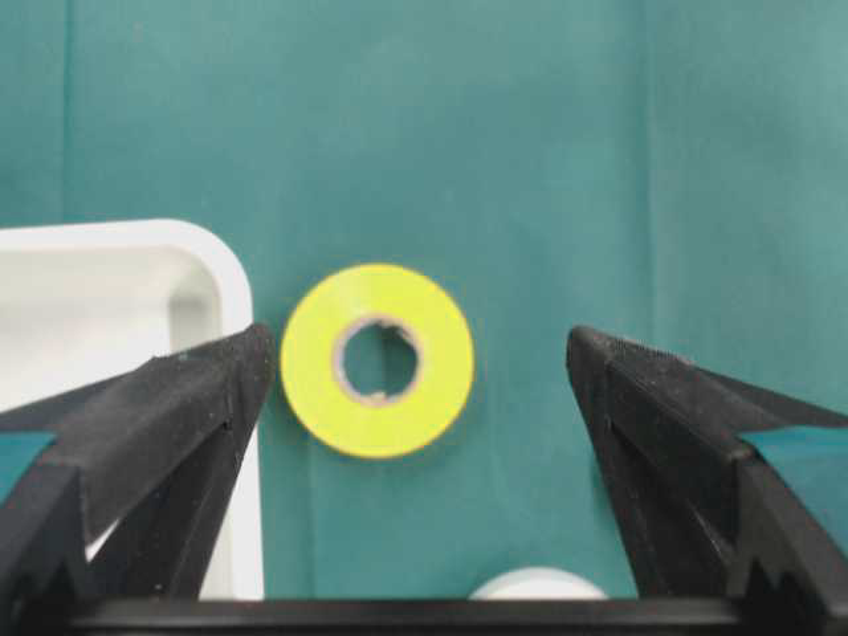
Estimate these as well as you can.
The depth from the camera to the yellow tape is 32.5 centimetres.
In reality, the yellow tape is 7.4 centimetres wide.
